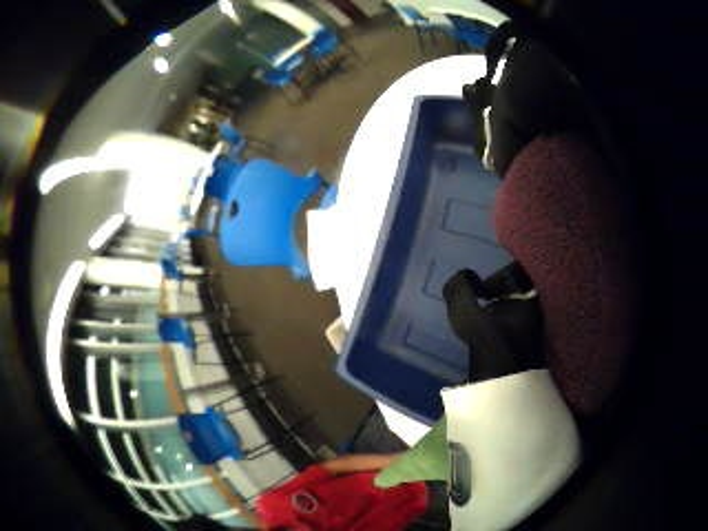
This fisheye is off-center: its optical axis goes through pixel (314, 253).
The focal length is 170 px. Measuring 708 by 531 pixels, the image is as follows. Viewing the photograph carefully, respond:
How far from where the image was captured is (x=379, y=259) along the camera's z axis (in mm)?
189

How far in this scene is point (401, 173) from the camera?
0.18 metres
